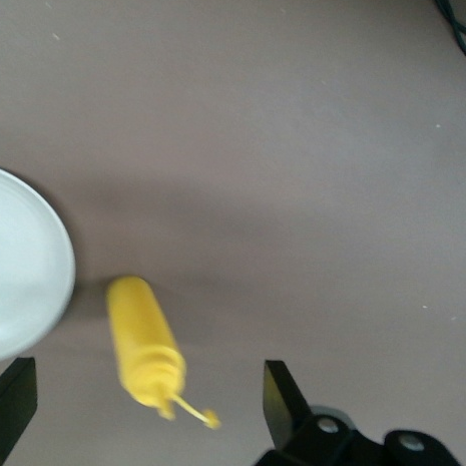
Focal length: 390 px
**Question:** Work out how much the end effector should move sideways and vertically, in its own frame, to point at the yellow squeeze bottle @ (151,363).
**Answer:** 8 millimeters to the left and 53 millimeters down

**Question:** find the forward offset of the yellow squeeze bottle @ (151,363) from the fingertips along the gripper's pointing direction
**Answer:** approximately 113 millimeters

